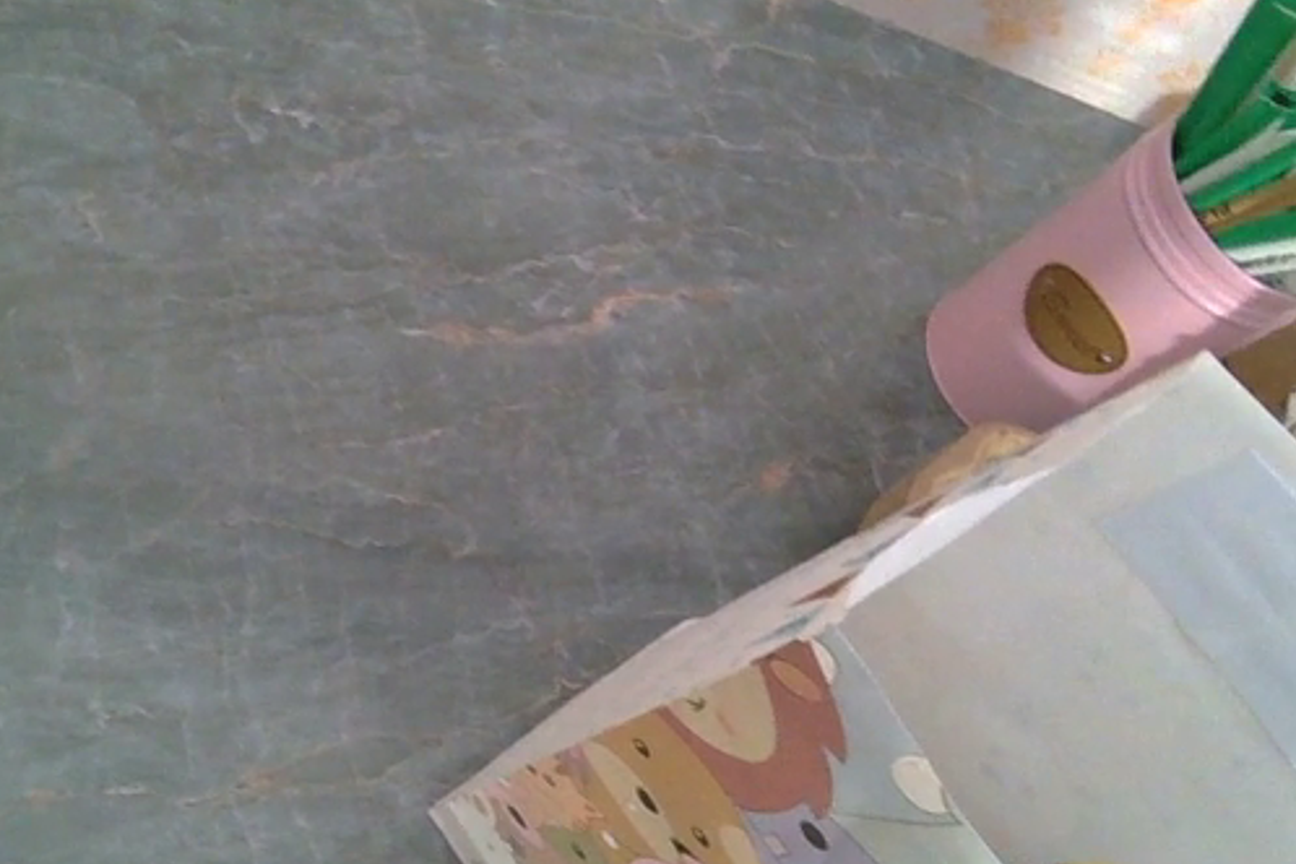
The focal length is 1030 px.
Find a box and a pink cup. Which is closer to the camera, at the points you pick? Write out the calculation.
Box: pixel (766, 849), depth ≈ 19.0 cm
Pink cup: pixel (1120, 290), depth ≈ 44.5 cm
Compare the depths: 19.0 < 44.5
Answer: box
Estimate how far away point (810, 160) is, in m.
0.574
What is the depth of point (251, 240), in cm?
43.8
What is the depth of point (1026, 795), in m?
0.302
